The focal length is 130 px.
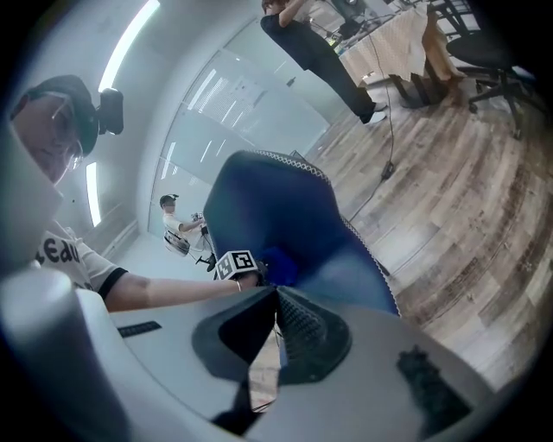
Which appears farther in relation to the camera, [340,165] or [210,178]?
[210,178]

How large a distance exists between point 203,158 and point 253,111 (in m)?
1.197

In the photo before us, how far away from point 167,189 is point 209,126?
1572mm

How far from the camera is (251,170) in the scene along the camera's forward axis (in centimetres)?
29.8

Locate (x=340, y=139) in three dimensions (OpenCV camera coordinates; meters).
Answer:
(0.835, -1.128, 1.469)

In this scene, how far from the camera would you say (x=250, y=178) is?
30.8 centimetres

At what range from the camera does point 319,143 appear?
1966mm

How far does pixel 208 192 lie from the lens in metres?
2.402

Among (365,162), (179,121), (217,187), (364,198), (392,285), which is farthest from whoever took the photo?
(179,121)

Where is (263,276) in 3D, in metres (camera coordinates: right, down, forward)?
(-0.039, 0.143, 0.336)

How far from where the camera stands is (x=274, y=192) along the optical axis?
30.4 cm

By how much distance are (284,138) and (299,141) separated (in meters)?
0.270

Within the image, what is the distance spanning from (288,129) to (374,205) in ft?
6.519

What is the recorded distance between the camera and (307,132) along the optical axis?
2.015 meters

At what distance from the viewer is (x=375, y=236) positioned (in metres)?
0.678

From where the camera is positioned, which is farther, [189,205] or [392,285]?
[189,205]

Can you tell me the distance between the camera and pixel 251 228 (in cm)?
37.5
